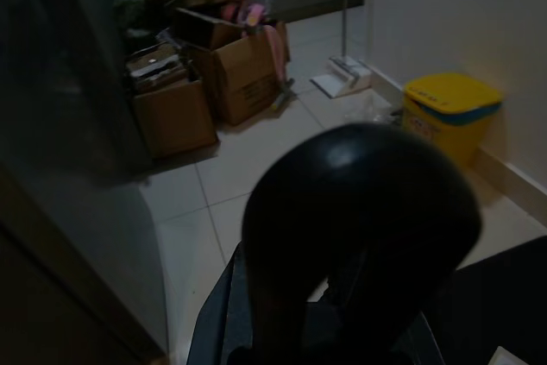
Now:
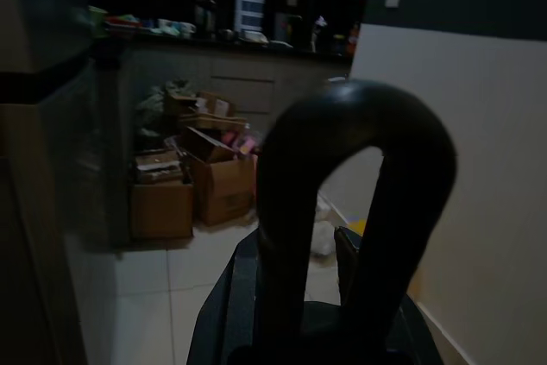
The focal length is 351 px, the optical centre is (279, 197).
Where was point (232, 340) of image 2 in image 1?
on the gripper
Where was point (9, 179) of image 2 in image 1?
out of view
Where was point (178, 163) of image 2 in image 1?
[177, 58]
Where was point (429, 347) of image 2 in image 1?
on the gripper
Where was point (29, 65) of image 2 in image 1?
out of view
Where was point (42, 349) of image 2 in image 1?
[69, 310]
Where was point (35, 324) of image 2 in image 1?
[44, 288]
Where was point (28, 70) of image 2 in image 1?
out of view
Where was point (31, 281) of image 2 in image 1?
[6, 244]
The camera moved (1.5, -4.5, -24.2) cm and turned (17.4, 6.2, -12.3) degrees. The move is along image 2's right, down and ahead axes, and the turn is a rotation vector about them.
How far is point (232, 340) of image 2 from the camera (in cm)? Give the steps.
Same point in image 1: it moves with the camera, so can't triangulate
Estimated depth ≈ 6.7 cm
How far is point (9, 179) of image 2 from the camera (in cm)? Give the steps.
Same point in image 1: out of view, so can't triangulate
Estimated depth ≈ 56.8 cm
